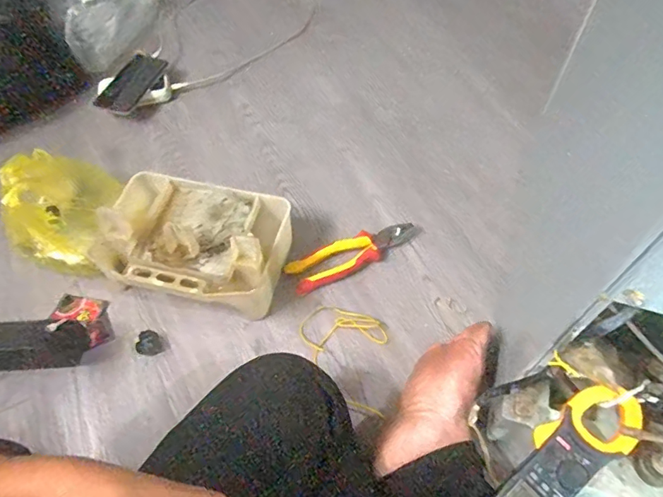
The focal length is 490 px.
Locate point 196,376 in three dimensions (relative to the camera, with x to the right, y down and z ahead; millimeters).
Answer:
(-181, 171, 649)

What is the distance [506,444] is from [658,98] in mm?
489

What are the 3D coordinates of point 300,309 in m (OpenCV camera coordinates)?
(-0.044, 0.086, 0.683)

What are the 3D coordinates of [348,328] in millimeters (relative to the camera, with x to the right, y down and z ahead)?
(23, 108, 654)

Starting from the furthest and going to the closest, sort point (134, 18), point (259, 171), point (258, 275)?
point (134, 18), point (259, 171), point (258, 275)

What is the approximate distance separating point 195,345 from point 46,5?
72.3 centimetres

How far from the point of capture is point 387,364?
63.9 centimetres

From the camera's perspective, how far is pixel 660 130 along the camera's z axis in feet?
2.12

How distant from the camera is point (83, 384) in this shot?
2.039 ft

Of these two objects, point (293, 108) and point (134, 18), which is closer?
point (293, 108)

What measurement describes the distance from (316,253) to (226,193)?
160 mm

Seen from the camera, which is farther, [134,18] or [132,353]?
[134,18]

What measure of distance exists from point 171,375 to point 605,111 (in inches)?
27.84

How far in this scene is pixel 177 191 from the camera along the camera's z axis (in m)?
0.72

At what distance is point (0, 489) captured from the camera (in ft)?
0.95

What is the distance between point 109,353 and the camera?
0.65 meters

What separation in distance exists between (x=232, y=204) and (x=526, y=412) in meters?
0.46

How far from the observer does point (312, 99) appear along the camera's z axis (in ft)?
2.90

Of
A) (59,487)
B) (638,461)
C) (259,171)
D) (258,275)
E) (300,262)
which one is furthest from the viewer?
(259,171)

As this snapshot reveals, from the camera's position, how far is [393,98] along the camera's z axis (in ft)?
2.96

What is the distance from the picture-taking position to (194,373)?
649mm

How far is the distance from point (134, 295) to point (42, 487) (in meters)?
0.42

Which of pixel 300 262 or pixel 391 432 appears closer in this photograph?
pixel 391 432
